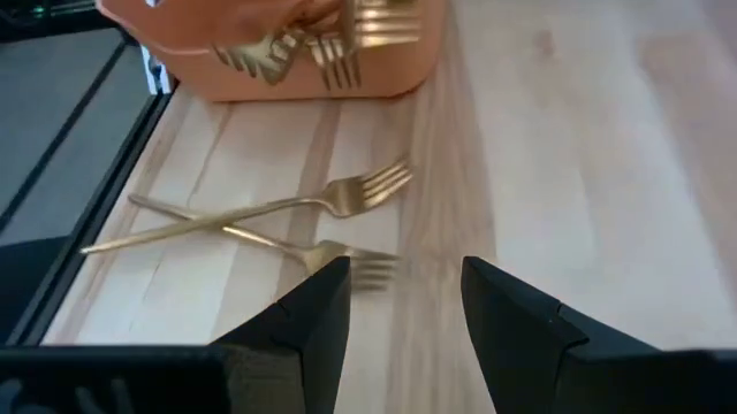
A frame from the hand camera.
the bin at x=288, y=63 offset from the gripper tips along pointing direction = 11 cm
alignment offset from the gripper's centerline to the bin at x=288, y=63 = left 5 cm, up 6 cm
